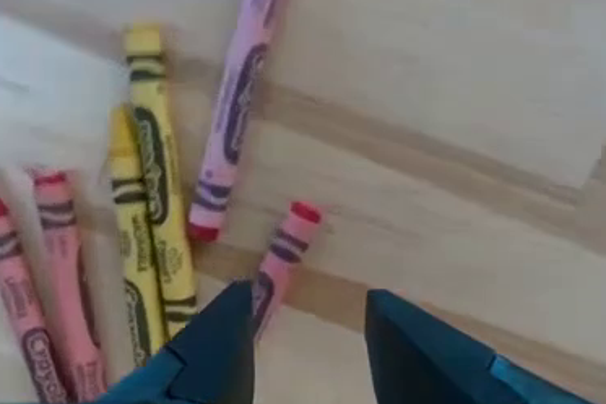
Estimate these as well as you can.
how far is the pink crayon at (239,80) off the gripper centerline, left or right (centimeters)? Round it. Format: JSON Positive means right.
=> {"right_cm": -2}
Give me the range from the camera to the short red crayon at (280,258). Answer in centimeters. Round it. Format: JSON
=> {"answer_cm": 14}
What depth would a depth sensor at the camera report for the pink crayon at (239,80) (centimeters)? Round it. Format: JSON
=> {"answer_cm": 13}
